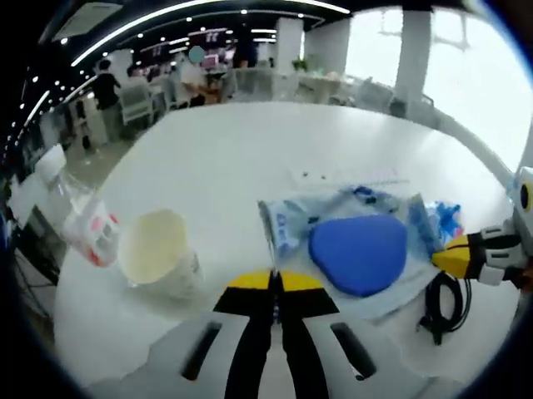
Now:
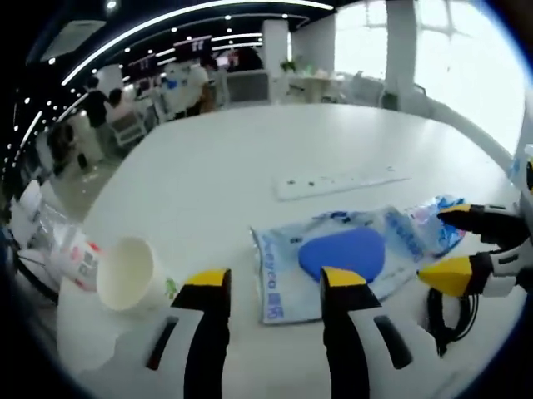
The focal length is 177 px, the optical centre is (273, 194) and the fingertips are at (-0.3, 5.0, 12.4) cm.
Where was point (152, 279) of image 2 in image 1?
[183, 253]
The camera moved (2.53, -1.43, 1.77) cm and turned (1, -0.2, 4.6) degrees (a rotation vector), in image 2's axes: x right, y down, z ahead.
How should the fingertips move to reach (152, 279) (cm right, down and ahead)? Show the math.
Match in image 1: (183, 253)
Lens distortion: too large to triangulate
Depth ~ 9.8 cm
Right of the camera ~ -9.0 cm
Down from the camera ~ 6.4 cm
From the fingertips = (right, down, depth) - fingertips = (-9.0, 6.4, 9.8) - (-0.3, 5.0, 12.4) = (-8.7, 1.4, -2.6) cm
If I closed now, would that point be between the fingertips? no
